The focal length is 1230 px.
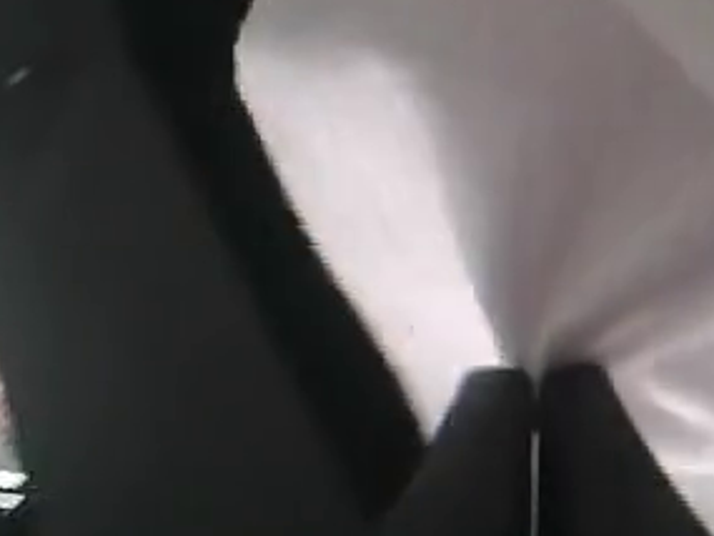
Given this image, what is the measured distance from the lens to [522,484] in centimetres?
9.6

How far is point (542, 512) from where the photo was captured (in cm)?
10.0

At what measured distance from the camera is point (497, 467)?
97mm

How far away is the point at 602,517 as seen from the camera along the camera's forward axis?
89mm
